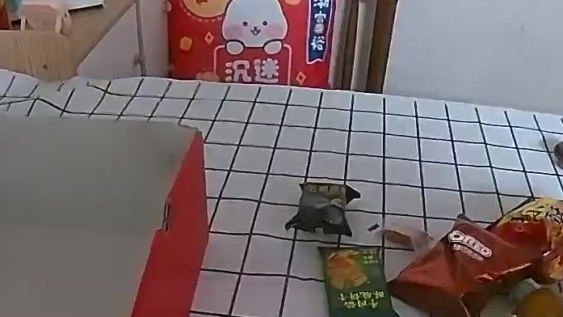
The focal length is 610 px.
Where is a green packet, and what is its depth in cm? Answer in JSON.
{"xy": [357, 283], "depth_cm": 46.6}
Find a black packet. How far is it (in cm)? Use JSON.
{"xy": [321, 209], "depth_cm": 51.0}
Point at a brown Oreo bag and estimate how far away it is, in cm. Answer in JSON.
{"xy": [461, 272], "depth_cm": 43.7}
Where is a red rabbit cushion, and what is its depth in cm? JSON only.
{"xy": [256, 18], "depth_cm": 113.1}
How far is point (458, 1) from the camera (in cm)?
127.7
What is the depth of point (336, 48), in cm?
125.6
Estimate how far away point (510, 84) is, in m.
1.40
